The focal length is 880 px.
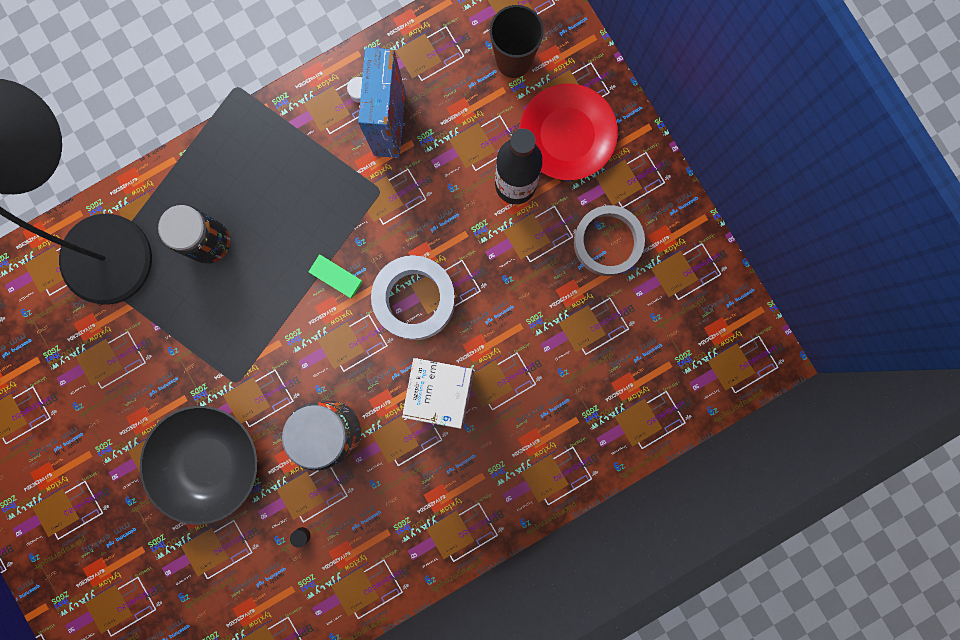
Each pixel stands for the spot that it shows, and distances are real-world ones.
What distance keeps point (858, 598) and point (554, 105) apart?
1.338m

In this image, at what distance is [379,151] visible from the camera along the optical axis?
1254 millimetres

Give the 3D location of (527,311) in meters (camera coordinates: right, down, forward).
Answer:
(0.068, -0.012, 1.267)

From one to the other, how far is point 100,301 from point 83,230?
0.105 metres

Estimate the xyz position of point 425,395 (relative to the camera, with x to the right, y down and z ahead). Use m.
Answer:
(-0.064, 0.089, 1.038)

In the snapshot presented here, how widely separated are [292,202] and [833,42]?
30.45 inches

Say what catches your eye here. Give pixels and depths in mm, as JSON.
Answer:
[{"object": "box", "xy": [438, 393], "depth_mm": 1038}, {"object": "cup", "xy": [515, 39], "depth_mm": 1274}]

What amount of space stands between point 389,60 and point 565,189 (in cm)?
31.9

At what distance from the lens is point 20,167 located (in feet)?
3.311

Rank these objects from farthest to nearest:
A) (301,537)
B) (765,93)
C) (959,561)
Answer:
1. (959,561)
2. (301,537)
3. (765,93)

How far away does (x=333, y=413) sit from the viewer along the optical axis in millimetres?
1130

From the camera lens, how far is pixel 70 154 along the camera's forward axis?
2005 mm

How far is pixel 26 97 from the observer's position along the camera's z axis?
3.332 feet

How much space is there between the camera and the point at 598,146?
1.275 meters

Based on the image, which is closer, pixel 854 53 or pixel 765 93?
pixel 854 53

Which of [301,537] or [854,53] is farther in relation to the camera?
[301,537]

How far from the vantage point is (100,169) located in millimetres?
2002

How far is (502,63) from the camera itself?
1232 mm
